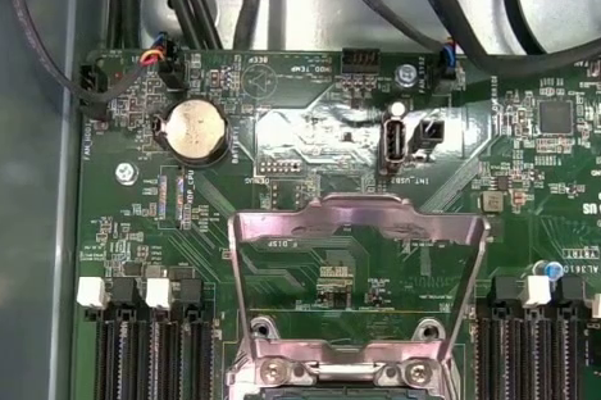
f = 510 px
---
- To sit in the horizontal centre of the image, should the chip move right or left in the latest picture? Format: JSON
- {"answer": "left"}
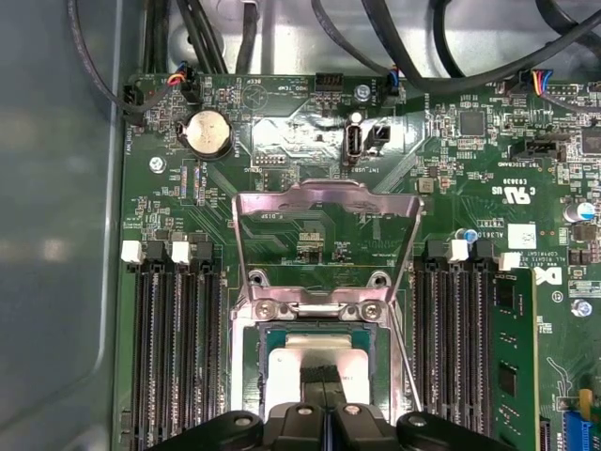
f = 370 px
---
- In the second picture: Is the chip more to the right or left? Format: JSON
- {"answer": "right"}
